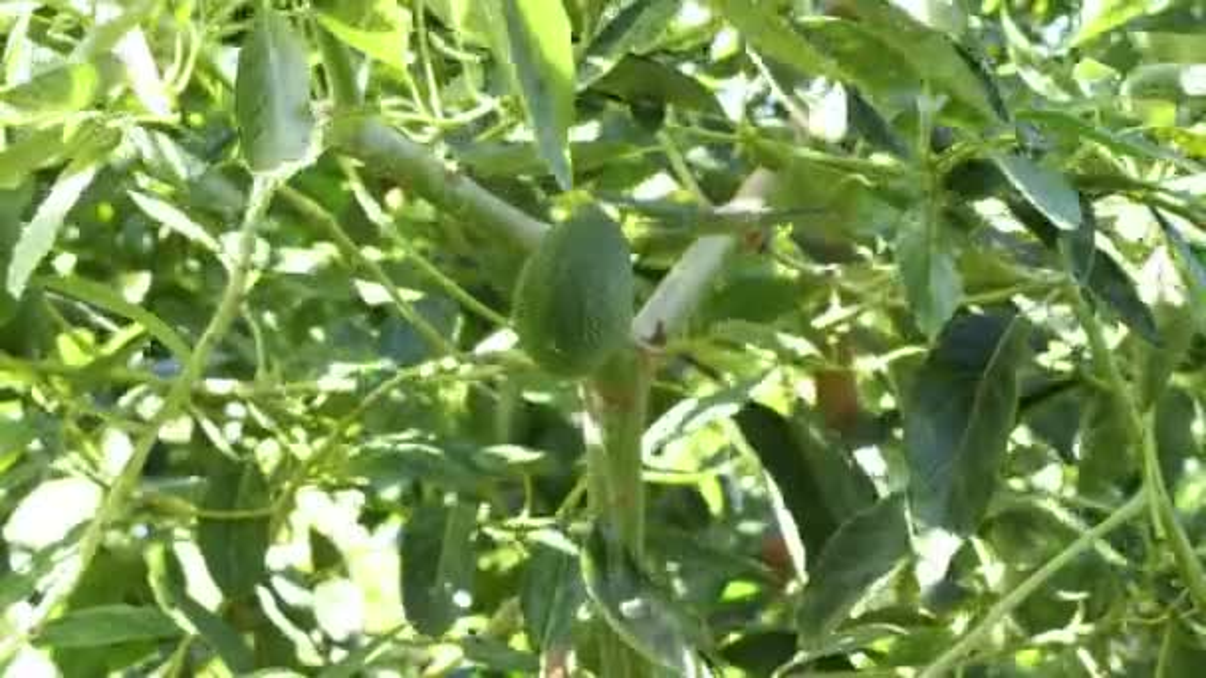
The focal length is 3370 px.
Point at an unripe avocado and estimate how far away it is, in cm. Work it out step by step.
Location: (576, 296)
Edges: (558, 373), (596, 209)
Apparent span = √((596 − 558)² + (373 − 209)²) = 168 px
Actual span ≈ 9.2 cm
Distance = focal length × actual span / apparent span = 3370 × 9.2 / 168 = 184.5 cm
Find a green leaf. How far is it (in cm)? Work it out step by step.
Location: (963, 421)
Edges: (935, 528), (988, 316)
Apparent span = √((988 − 935)² + (528 − 316)²) = 219 px
Actual span ≈ 13.4 cm
Distance = focal length × actual span / apparent span = 3370 × 13.4 / 219 = 206.2 cm
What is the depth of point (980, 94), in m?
1.75
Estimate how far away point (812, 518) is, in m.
2.38
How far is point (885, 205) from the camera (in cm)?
194.1
